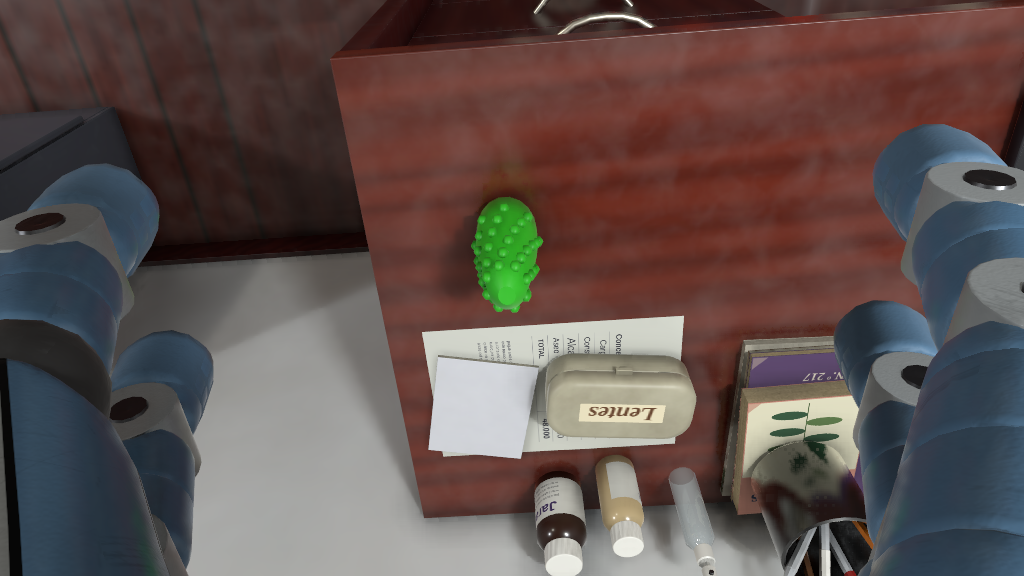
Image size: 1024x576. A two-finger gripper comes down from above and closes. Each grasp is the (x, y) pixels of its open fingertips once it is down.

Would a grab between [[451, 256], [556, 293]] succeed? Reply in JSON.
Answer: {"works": true}

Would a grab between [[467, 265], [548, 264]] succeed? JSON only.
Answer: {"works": true}

